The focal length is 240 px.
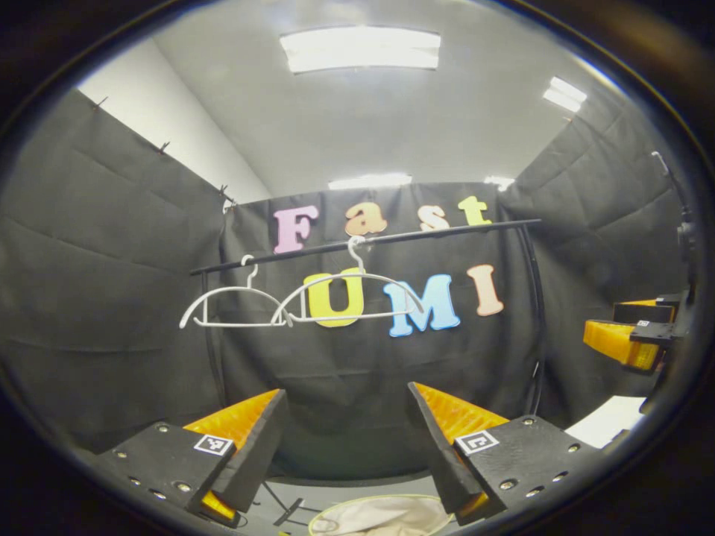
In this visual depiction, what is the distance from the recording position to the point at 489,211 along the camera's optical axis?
4.104 ft

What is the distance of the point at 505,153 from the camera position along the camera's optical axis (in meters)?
2.23

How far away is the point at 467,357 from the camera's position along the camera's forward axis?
928 mm

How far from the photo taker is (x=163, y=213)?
35.12 inches

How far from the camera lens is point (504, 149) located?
2174mm

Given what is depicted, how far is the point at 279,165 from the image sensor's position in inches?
104.59

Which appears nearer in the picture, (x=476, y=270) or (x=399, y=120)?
(x=476, y=270)

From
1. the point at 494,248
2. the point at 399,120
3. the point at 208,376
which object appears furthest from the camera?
the point at 399,120

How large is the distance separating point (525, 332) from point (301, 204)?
1.56 meters

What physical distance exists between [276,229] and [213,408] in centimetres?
126.5

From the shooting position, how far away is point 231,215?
4.928 ft

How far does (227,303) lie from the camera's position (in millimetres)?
1154

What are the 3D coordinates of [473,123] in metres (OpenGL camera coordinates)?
(1.301, 1.790, -1.922)

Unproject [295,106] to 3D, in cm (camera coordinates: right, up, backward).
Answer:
(-58.7, 184.9, -180.5)

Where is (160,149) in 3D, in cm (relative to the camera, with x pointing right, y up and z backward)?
(-111.9, 78.8, -84.2)

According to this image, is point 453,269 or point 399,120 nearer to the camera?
point 453,269

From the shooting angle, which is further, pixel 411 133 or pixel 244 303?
pixel 411 133

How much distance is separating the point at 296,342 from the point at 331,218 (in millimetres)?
848

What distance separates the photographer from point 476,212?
127.7 centimetres

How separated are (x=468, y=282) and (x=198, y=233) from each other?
153.5 centimetres

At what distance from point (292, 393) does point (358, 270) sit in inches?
30.84

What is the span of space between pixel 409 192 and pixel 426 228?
1.123 ft

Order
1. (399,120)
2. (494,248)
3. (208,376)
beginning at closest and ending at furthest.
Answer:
(208,376) < (494,248) < (399,120)
